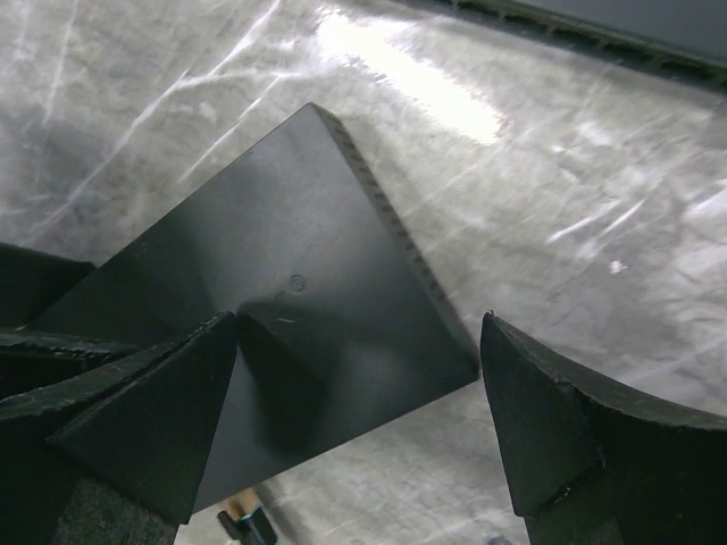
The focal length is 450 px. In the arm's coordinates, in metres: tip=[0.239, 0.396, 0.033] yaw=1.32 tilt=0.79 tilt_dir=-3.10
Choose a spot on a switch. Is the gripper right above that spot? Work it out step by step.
Switch: pixel (285, 319)
Where the gripper would land: (356, 325)
Gap right in the picture ≈ -0.021 m
Gap up in the picture ≈ 0.002 m
Picture right, in the arm's axes = (cos(yaw), sin(yaw)) = (cos(1.32), sin(1.32)) = (0.248, 0.969)
Picture up, in the arm's axes = (-sin(yaw), cos(yaw)) = (-0.969, 0.248)
Move = gap right * picture right + gap up * picture up = -0.021 * (0.248, 0.969) + 0.002 * (-0.969, 0.248) = (-0.007, -0.020) m
New position = tip + move = (0.239, 0.396) + (-0.007, -0.020) = (0.232, 0.376) m
Length of the move = sqrt((-0.007)^2 + (-0.020)^2) = 0.021 m
Lined up (within 0.02 m)? 0.021 >= 0.02, so no
